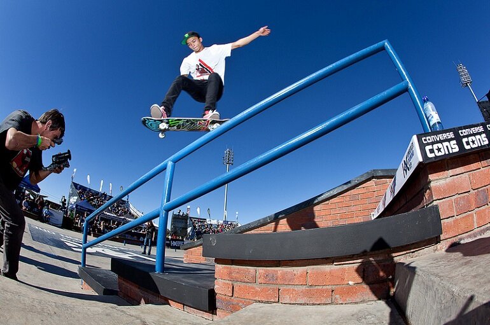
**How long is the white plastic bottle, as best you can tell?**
~0.19 metres

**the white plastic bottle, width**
~0.06 metres

